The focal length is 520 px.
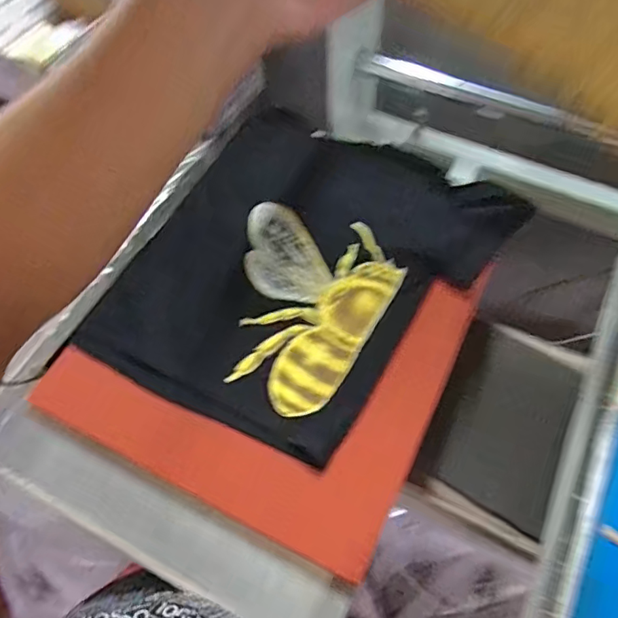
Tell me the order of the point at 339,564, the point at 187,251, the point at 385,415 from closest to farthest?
the point at 339,564
the point at 385,415
the point at 187,251

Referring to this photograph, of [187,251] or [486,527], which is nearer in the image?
[486,527]

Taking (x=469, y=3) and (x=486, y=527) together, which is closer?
(x=469, y=3)

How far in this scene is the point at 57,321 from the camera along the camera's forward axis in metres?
0.772

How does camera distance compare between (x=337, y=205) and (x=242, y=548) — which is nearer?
(x=242, y=548)

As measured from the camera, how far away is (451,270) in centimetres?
63.6

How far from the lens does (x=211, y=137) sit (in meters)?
0.941

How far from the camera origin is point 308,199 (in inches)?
27.42

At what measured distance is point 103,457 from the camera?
55.6 centimetres

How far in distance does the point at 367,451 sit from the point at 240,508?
0.458ft

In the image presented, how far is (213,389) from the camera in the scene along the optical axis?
571mm

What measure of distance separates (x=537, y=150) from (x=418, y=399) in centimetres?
53.8

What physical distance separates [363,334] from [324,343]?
0.046 metres

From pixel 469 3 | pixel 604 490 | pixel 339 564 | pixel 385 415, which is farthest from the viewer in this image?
pixel 385 415

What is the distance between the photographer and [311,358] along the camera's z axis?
58.8cm

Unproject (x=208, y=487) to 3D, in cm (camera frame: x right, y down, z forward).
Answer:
(-10.3, 18.3, 53.7)

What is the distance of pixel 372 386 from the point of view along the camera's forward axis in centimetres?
56.7

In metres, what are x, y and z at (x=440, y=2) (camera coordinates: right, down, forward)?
(0.053, -0.123, 0.209)

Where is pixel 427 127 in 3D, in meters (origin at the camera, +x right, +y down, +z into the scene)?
(0.205, -0.314, 0.906)

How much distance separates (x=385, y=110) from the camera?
3.007ft

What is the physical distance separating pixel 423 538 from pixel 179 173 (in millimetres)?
802

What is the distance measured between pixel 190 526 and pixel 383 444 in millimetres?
214

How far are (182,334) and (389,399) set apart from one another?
0.243 metres
